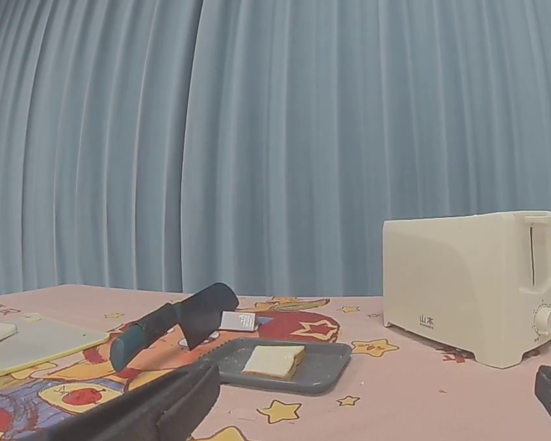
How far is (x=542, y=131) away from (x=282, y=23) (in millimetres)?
1122

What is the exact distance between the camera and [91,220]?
1.667 metres

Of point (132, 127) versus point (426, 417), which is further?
point (132, 127)

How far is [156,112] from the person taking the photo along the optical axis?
1492mm

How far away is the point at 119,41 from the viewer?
1.613 meters

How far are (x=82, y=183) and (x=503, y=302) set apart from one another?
1.837 metres

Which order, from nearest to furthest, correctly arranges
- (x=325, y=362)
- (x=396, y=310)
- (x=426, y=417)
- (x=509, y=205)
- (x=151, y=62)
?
(x=426, y=417) → (x=325, y=362) → (x=396, y=310) → (x=509, y=205) → (x=151, y=62)

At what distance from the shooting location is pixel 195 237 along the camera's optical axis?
139.2 cm

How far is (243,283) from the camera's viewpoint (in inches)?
53.08

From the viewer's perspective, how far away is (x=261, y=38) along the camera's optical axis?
135.3 cm

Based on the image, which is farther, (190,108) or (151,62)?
(151,62)

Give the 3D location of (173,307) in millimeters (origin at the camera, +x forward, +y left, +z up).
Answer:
(422, 127, -105)

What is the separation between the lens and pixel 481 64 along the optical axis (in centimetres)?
102.6

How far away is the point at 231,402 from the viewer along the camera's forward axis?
11.66 inches

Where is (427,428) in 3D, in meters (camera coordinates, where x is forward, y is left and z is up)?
(0.212, -0.103, -0.158)

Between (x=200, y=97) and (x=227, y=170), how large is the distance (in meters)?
0.335

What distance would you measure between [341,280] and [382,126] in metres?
0.575

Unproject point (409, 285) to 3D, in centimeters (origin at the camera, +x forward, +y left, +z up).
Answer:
(40.9, -16.9, -8.6)

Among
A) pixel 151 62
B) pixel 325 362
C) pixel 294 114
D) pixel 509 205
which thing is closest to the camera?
pixel 325 362

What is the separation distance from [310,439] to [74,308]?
2.078 ft

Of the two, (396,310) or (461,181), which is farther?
(461,181)

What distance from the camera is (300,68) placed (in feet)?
4.195

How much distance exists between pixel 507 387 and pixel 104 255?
5.555ft
